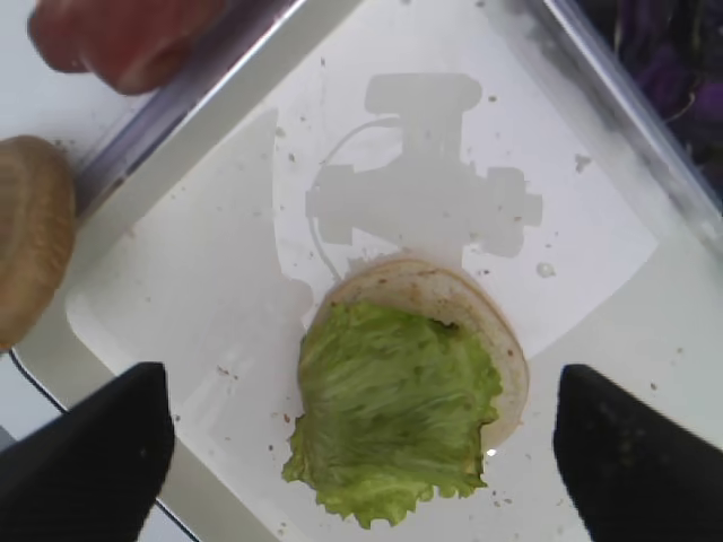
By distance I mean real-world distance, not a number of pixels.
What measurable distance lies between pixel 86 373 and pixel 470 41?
0.677ft

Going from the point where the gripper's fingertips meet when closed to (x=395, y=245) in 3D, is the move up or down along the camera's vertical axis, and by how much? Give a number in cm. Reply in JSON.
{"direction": "up", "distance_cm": 3.6}

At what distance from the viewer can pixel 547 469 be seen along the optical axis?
0.779 feet

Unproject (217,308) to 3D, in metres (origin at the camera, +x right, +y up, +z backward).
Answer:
(-0.062, -0.023, -0.233)

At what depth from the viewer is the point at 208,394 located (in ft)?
0.81

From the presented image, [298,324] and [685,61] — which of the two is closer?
[685,61]

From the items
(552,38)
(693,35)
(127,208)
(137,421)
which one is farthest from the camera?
(127,208)

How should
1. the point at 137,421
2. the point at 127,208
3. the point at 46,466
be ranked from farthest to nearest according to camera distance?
the point at 127,208, the point at 137,421, the point at 46,466

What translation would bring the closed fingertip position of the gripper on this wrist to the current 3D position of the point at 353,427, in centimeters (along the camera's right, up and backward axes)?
(-0.4, -2.8, -7.6)

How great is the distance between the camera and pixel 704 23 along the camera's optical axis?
164 mm

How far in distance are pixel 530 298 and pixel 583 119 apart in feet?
0.23

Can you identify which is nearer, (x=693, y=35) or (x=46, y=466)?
(x=46, y=466)

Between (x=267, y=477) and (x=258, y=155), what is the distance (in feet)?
0.48

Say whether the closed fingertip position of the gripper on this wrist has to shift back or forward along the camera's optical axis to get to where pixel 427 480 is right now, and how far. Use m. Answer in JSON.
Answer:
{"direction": "forward", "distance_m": 0.085}

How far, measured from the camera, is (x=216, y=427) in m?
0.25

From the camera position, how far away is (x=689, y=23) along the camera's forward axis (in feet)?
0.54

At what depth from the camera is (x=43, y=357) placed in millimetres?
230

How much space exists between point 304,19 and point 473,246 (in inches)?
4.01

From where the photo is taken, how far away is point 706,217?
162mm

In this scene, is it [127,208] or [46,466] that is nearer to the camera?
[46,466]

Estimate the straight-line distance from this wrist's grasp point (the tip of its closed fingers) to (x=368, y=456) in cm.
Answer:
8.8

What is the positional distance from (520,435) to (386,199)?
0.379 ft

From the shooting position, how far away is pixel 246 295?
230mm

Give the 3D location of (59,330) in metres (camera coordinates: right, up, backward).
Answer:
(-0.131, -0.033, -0.239)

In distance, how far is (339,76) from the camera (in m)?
0.20

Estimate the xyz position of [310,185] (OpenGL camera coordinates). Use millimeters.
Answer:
(-21, 27, -214)

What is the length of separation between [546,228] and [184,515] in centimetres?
19.3
